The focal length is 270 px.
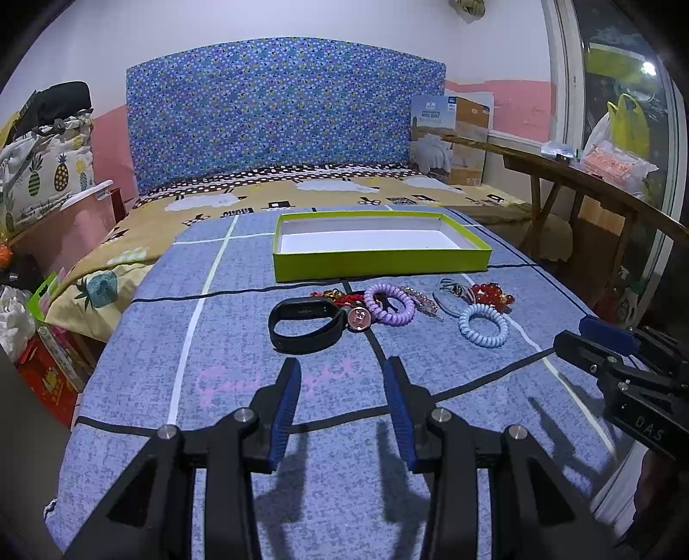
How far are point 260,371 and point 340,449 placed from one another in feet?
0.277

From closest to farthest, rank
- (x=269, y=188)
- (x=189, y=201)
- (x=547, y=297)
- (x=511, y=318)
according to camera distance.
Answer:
1. (x=511, y=318)
2. (x=547, y=297)
3. (x=189, y=201)
4. (x=269, y=188)

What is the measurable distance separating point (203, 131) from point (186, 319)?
136.5 centimetres

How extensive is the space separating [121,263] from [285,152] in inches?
44.36

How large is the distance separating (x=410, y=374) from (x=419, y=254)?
0.157 m

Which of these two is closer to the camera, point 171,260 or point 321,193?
point 171,260

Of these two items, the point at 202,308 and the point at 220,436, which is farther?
the point at 202,308

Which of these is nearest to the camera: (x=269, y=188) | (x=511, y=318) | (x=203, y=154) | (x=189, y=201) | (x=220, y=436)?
(x=220, y=436)

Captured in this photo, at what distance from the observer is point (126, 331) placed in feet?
0.647

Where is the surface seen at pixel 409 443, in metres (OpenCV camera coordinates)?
(0.021, 0.045, 0.070)

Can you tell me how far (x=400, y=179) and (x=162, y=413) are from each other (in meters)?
1.375

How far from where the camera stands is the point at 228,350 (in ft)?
0.657

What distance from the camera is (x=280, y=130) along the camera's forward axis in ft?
3.986

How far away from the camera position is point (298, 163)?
136.1 cm

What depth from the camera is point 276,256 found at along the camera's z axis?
0.888 feet

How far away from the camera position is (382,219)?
0.417 m

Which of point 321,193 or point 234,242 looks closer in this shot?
point 234,242

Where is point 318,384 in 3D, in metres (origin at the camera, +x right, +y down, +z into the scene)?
(-0.015, 0.062, 0.177)

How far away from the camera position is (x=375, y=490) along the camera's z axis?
0.114m

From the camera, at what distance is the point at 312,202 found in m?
0.826

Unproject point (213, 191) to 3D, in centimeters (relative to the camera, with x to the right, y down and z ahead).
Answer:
(-56.2, -46.4, 101.0)

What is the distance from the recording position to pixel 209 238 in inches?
15.65

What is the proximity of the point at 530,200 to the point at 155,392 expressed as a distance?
1577mm
